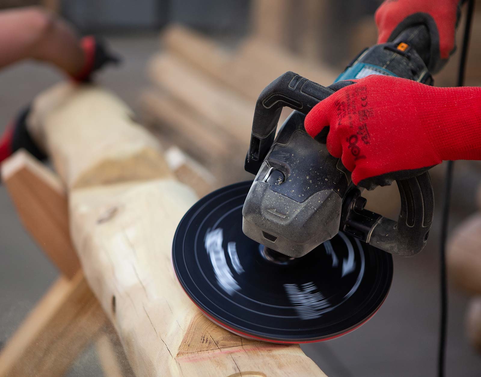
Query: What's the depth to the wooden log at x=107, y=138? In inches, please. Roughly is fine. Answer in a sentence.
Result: Looking through the camera, the wooden log at x=107, y=138 is about 40 inches away.
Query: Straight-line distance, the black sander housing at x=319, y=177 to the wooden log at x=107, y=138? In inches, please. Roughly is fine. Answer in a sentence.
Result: The distance separating the black sander housing at x=319, y=177 and the wooden log at x=107, y=138 is roughly 18 inches.
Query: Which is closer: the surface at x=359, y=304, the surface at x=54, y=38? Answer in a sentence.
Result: Of the two, the surface at x=359, y=304 and the surface at x=54, y=38, the one nearest the camera is the surface at x=359, y=304.
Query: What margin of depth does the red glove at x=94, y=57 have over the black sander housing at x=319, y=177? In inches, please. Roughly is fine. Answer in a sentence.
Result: The extra depth of the red glove at x=94, y=57 over the black sander housing at x=319, y=177 is 23 inches.
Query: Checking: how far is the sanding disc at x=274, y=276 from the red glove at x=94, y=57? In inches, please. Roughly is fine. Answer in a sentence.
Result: A string stretched from the sanding disc at x=274, y=276 to the red glove at x=94, y=57 would measure 27 inches.
